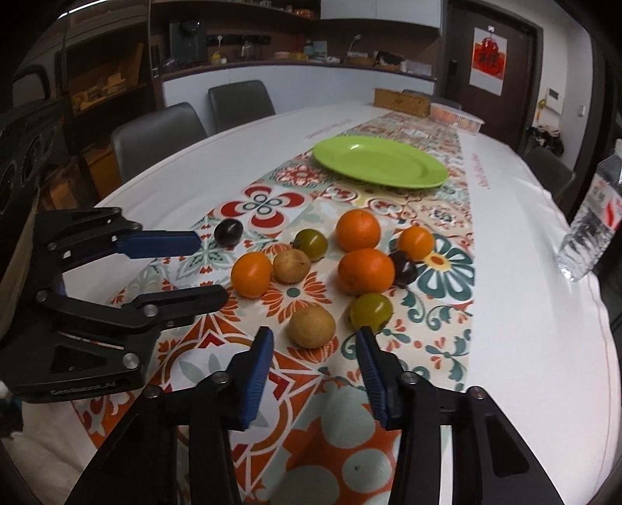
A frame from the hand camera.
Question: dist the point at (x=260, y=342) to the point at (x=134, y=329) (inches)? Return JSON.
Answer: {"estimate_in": 2}

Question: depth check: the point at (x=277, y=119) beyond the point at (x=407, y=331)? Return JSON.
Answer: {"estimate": true}

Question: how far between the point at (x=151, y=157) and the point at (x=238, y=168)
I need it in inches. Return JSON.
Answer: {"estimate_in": 24}

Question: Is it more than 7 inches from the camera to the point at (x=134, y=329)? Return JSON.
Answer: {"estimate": false}

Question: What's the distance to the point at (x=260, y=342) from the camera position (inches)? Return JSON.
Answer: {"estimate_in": 4}

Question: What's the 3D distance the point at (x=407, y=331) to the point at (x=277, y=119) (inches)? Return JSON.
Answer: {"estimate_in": 27}

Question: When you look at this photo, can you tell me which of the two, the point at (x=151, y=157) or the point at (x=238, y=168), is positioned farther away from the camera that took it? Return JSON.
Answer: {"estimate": "point at (x=151, y=157)"}

